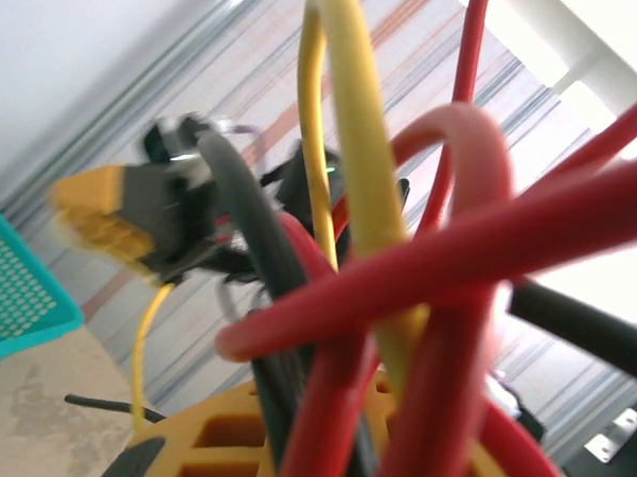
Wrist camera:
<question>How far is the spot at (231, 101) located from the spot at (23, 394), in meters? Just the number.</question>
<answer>0.589</answer>
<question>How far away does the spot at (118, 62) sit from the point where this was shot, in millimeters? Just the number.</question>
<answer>809</answer>
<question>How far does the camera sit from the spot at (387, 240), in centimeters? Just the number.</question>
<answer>5.5</answer>
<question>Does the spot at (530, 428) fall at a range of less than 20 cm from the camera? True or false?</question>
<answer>False.</answer>
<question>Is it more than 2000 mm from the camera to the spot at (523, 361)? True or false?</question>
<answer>False.</answer>
